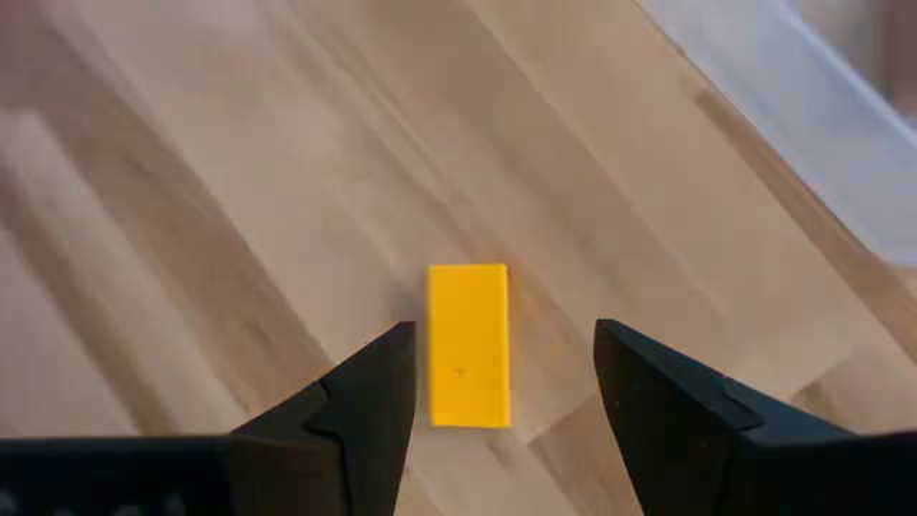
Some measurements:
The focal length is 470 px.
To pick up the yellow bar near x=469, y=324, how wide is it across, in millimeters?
Around 29 mm.
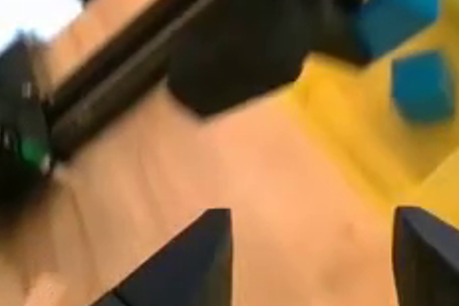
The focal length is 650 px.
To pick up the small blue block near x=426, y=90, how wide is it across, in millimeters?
Around 34 mm.
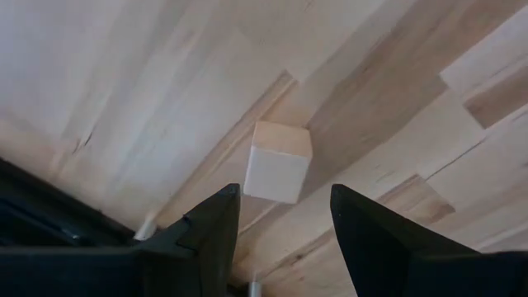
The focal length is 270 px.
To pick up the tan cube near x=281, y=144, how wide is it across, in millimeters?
Around 28 mm.
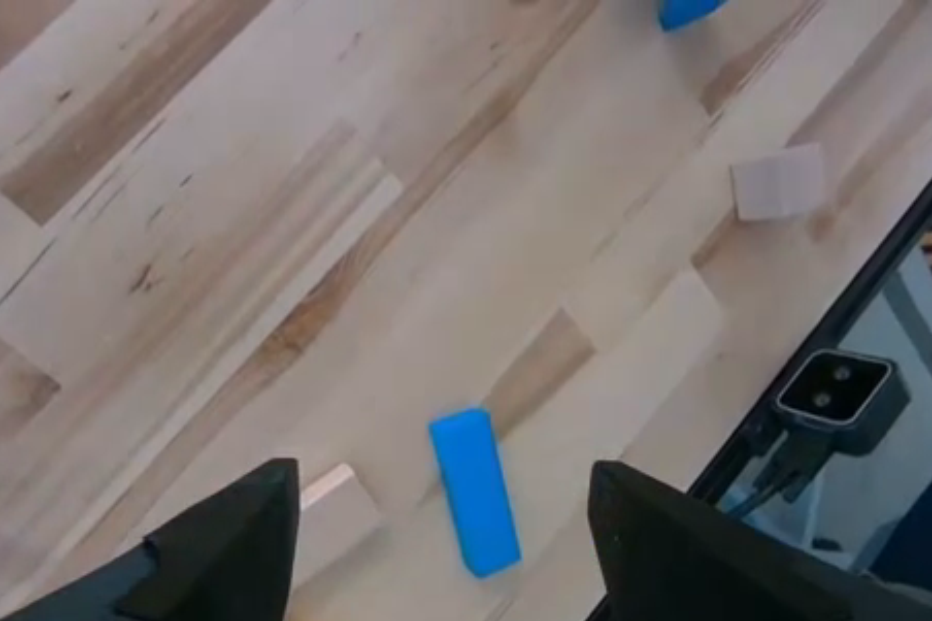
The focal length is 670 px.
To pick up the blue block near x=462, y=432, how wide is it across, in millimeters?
Around 27 mm.
